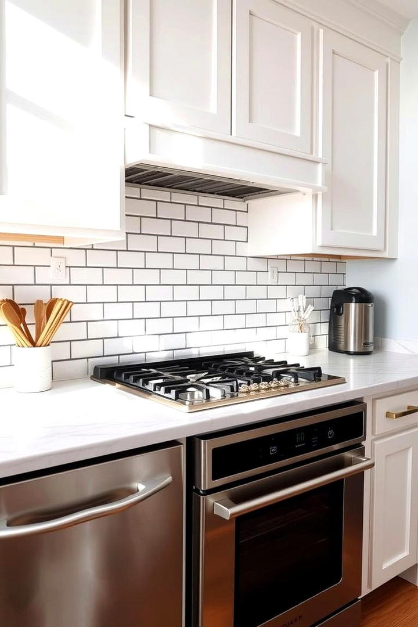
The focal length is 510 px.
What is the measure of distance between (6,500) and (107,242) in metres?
1.07

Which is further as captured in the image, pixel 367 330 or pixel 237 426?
pixel 367 330

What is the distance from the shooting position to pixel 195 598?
4.53 feet

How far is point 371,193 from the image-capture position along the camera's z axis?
241cm

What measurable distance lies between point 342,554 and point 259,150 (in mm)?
1456

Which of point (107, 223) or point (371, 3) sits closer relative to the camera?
point (107, 223)

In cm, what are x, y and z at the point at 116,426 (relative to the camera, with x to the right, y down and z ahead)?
(-23, 28, 127)

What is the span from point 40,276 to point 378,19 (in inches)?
76.0

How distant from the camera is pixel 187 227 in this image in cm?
213

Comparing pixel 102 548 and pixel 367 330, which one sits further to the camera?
pixel 367 330

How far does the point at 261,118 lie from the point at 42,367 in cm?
117

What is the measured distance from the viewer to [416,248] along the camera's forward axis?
8.20ft

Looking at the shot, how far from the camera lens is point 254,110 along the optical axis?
1.84 metres

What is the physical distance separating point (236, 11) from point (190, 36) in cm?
24

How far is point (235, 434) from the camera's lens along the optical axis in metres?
1.41

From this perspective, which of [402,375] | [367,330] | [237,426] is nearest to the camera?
[237,426]

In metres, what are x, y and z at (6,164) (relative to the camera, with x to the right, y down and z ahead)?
(-0.53, -0.39, 1.32)

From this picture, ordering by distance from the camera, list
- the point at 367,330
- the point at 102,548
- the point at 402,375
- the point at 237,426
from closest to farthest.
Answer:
the point at 102,548, the point at 237,426, the point at 402,375, the point at 367,330

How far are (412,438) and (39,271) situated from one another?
161 cm

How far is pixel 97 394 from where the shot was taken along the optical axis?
1.61 m

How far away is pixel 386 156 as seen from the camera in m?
2.47

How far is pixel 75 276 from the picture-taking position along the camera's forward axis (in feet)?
5.99

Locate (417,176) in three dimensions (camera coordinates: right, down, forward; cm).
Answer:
(102, -67, 248)
